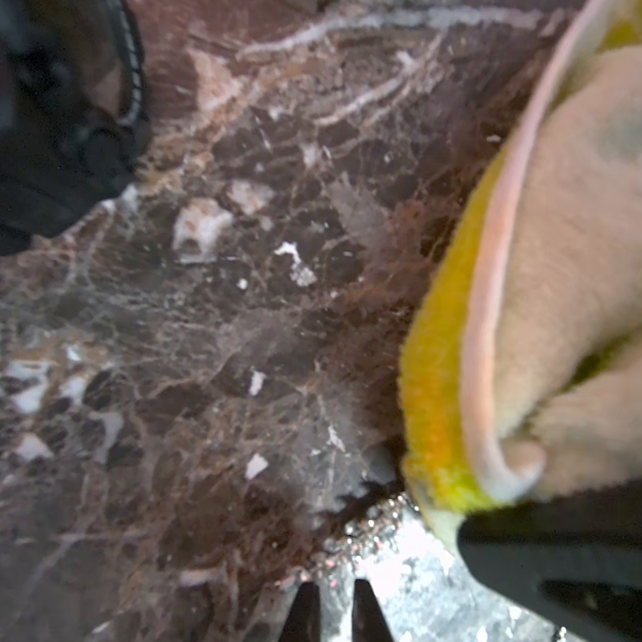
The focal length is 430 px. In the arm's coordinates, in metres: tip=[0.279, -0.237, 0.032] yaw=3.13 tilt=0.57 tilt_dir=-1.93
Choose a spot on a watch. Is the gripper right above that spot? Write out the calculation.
Watch: at (35, 57)
Spot straight below the gripper: (317, 566)
Gap right in the image ≈ -0.051 m
Gap up in the image ≈ 0.091 m
Image right, in the arm's axes = (cos(yaw), sin(yaw)) = (cos(3.13), sin(3.13)) = (-1.000, 0.012)
Image up, in the arm's axes = (-sin(yaw), cos(yaw)) = (-0.012, -1.000)
Move = gap right × image right + gap up × image up = -0.051 × (-1.000, 0.012) + 0.091 × (-0.012, -1.000) = (0.050, -0.092) m
New position = tip + move = (0.279, -0.237) + (0.050, -0.092) = (0.329, -0.329) m
Distance to move = √(0.050² + (-0.092)²) = 0.105 m
Lined up (within 0.02 m)? 0.105 ≥ 0.02, so no
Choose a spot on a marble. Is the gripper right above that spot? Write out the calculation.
Marble: at (60, 449)
Spot straight below the gripper: (317, 566)
Gap right in the image ≈ -0.062 m
Gap up in the image ≈ 0.030 m
Image right, in the arm's axes = (cos(yaw), sin(yaw)) = (cos(3.13), sin(3.13)) = (-1.000, 0.012)
Image up, in the arm's axes = (-sin(yaw), cos(yaw)) = (-0.012, -1.000)
Move = gap right × image right + gap up × image up = -0.062 × (-1.000, 0.012) + 0.030 × (-0.012, -1.000) = (0.062, -0.031) m
New position = tip + move = (0.279, -0.237) + (0.062, -0.031) = (0.341, -0.268) m
Distance to move = √(0.062² + (-0.031)²) = 0.069 m
Lined up (within 0.02 m)? 0.069 ≥ 0.02, so no
